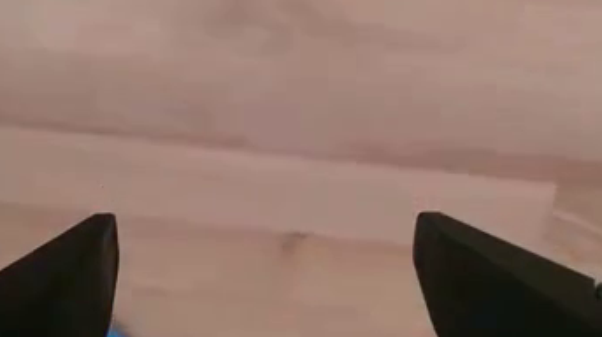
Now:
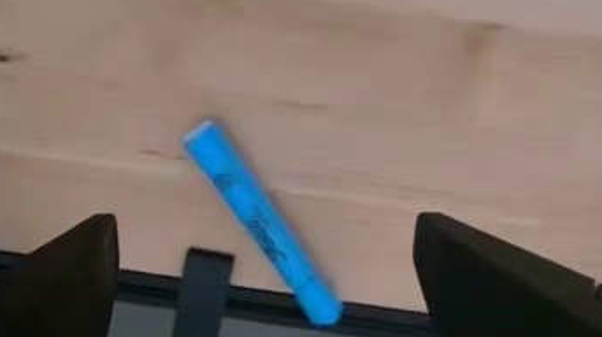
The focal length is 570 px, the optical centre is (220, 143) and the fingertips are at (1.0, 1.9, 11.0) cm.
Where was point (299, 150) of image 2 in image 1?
[164, 322]
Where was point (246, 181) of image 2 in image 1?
out of view
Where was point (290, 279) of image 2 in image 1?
out of view
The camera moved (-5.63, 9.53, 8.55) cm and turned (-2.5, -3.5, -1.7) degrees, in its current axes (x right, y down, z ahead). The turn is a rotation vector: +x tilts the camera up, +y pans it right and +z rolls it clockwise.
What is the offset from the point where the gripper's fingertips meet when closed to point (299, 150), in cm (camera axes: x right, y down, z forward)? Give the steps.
In image 1: (164, 322)
Lens distortion: small
Corrected for the turn = (164, 322) rotated by (2.5, 3.5, 1.7) degrees = (195, 293)
Shift in y = 293 - 150 = 143 px
Pixels from centre = 293 - 143 = 150 px
Depth = (focal length * move down - pixels from centre * move ahead) / shift = (570 * 9.53 - 150 * 8.55) / 143 = (5432.1 - 1282.5) / 143 = 4149.6 / 143 = 29.0 cm
Right of the camera = (x - centre x) * depth / focal length = (299 - 220) * 29.0 / 570 = 4.0 cm
Down from the camera = (y - centre y) * depth / focal length = (150 - 143) * 29.0 / 570 = 0.4 cm
Offset = (right, down, depth) - fingertips = (4.0, 0.4, 29.0) - (1.0, 1.9, 11.0) = (3.0, -1.5, 18.0) cm
Would the fingertips close on that exact spot? no
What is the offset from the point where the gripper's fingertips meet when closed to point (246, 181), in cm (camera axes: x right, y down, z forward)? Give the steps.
In image 1: out of view, so can't triangulate
Estimated depth: about 28.5 cm
Right of the camera = (x - centre x) * depth / focal length = (246 - 220) * 28.5 / 570 = 1.3 cm
Down from the camera = (y - centre y) * depth / focal length = (181 - 143) * 28.5 / 570 = 1.9 cm
Offset = (right, down, depth) - fingertips = (1.3, 1.9, 28.5) - (1.0, 1.9, 11.0) = (0.3, 0.0, 17.5) cm
Would the fingertips close on that exact spot? no
